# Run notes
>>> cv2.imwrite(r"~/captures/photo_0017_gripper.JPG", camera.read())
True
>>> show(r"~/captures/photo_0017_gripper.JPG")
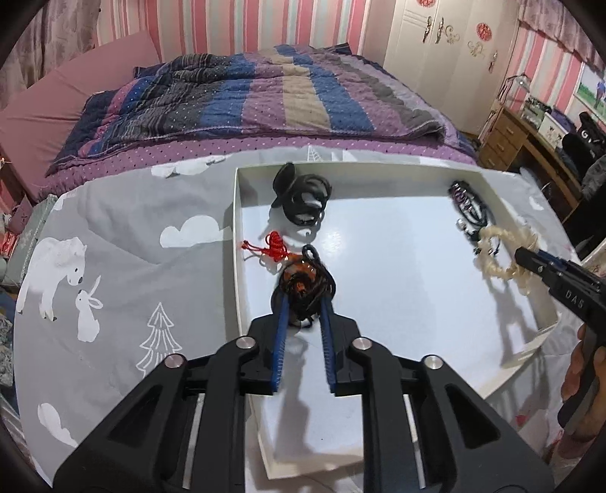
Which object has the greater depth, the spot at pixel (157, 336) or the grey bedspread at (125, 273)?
the grey bedspread at (125, 273)

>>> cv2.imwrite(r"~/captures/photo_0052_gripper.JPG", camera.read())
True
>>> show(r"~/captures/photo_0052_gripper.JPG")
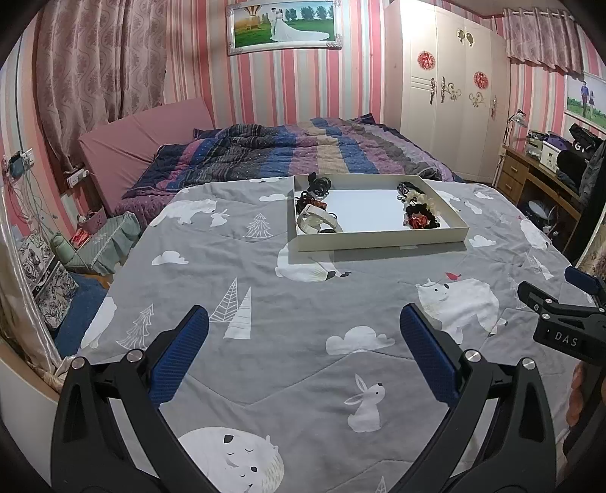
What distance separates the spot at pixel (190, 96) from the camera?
approximately 2198 mm

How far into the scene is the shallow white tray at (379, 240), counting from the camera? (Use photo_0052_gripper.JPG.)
approximately 369 mm

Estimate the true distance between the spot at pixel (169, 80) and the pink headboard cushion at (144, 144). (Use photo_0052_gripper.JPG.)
approximately 983 mm

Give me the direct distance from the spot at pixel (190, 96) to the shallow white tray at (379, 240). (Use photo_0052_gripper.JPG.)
approximately 2935 mm

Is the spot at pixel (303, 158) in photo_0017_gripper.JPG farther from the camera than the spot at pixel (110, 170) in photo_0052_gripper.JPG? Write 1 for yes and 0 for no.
0

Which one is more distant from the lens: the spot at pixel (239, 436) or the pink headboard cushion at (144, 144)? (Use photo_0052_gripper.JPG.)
the pink headboard cushion at (144, 144)

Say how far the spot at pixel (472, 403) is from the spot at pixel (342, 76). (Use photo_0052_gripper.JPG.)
approximately 3064 mm

